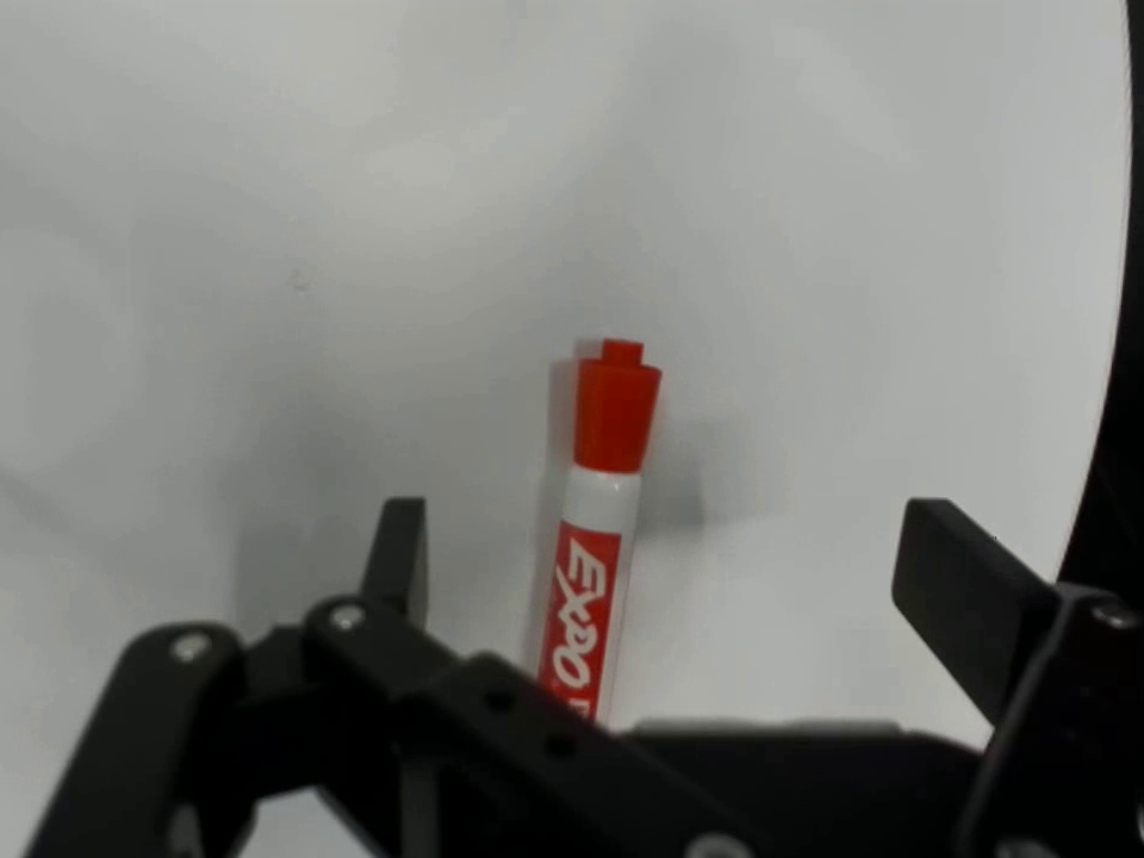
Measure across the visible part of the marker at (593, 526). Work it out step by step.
True span: about 1.7 cm
Edges: (560, 522), (633, 533)
Span in the image = sqrt((633 - 560)^2 + (533 - 522)^2) = 74 px
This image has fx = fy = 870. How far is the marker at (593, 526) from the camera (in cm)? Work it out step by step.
Distance from the camera = focal length * true span / span in the image = 870 * 1.7 / 74 = 20.0 cm
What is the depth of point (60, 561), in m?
0.193
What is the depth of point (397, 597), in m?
0.125
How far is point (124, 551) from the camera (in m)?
0.195
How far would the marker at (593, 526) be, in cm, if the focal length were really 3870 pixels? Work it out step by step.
Distance from the camera = focal length * true span / span in the image = 3870 * 1.7 / 74 = 88.9 cm
